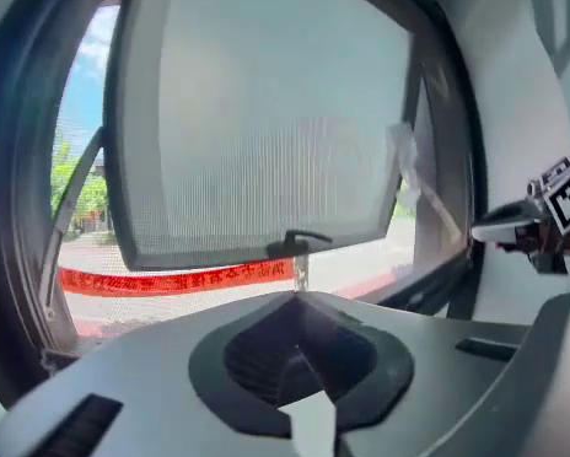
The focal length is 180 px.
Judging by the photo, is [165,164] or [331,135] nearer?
[165,164]

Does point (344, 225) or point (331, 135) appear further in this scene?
point (344, 225)

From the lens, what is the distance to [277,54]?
0.293 meters

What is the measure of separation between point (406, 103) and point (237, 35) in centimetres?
55.1

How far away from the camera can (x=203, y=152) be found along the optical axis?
348 millimetres

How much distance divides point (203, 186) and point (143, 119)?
184 mm

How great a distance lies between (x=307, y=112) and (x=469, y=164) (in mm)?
458

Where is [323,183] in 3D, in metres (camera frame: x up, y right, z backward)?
(0.122, 0.106, -0.488)

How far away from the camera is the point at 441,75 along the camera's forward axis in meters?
0.321

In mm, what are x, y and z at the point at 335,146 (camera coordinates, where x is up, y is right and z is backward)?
(216, 136, -449)

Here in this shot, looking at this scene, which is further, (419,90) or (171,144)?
(419,90)

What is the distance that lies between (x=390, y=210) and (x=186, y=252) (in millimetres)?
650

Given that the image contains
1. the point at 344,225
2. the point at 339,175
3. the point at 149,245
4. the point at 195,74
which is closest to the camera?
the point at 195,74

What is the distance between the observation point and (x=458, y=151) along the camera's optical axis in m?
0.355

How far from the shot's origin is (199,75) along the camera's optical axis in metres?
0.269

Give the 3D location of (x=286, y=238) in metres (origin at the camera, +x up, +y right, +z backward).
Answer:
(-0.029, 0.005, -0.511)

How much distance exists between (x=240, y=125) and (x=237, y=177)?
114 millimetres

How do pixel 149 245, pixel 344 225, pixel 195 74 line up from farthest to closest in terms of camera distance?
pixel 344 225
pixel 149 245
pixel 195 74

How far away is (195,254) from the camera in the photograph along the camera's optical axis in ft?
1.446

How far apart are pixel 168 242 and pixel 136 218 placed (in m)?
0.092

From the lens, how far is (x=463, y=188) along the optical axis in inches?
14.34

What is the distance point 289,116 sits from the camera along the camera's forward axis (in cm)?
37.1

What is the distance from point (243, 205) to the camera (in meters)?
0.436
